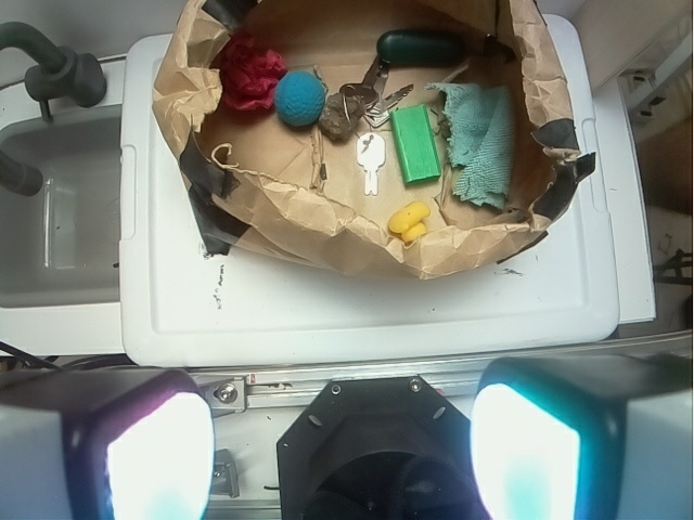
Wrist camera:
the spot at pixel (87, 228) depth value: 314mm
Euclidean distance the spot at pixel (41, 211) to the spot at pixel (87, 228): 53mm
distance the spot at pixel (135, 274) to the spot at pixel (45, 148): 168mm
distance the spot at pixel (60, 361) to the spot at pixel (390, 177): 332mm
depth reading for the spot at pixel (135, 274): 290mm
the spot at pixel (457, 108) distance from viewpoint: 281mm
camera range to the spot at pixel (41, 211): 317mm
